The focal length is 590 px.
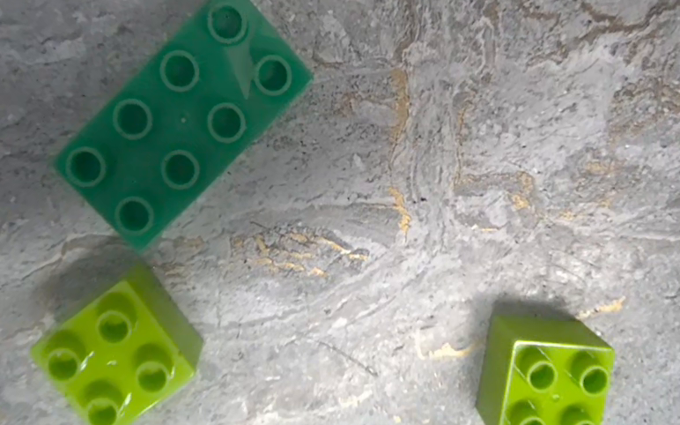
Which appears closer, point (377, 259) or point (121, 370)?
point (121, 370)

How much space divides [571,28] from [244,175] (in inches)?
4.11

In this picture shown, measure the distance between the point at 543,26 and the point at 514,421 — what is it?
108 millimetres

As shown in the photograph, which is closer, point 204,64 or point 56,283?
point 204,64

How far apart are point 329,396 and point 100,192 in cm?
9.0

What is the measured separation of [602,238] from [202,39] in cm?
13.3

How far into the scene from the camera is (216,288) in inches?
7.03

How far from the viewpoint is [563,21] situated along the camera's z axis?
17.3 centimetres

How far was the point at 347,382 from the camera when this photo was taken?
0.617 feet

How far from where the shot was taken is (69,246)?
0.172 m

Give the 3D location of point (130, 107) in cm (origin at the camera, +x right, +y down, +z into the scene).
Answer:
(-5.1, -2.4, 14.7)

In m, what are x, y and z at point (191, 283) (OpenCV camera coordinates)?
(-0.044, 0.019, 0.178)

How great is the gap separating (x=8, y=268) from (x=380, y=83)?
118 mm

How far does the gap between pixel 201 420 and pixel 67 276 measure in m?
0.057

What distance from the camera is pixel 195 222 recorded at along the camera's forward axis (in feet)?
0.572

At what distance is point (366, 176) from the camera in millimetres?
176

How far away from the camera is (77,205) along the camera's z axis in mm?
170

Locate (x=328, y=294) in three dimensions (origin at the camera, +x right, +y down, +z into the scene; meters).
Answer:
(-0.004, 0.023, 0.182)

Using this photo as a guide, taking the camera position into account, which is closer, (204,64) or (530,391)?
(204,64)

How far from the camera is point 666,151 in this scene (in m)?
0.184

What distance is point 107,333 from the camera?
0.156 metres
